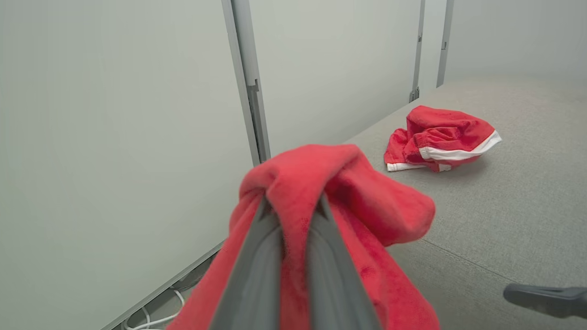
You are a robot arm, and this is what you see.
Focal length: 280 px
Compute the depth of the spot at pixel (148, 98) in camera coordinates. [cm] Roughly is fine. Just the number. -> 57
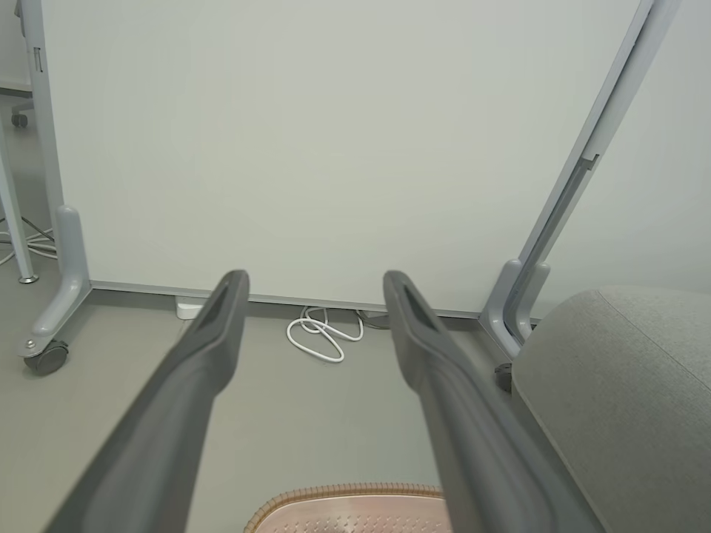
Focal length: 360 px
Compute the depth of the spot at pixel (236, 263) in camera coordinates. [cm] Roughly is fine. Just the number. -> 75
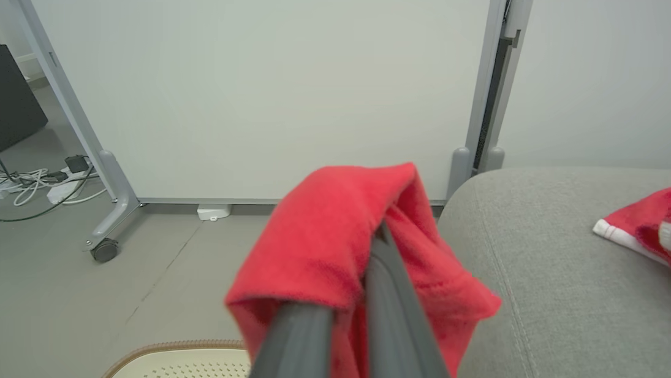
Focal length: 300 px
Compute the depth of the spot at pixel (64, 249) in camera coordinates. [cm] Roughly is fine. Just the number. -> 88
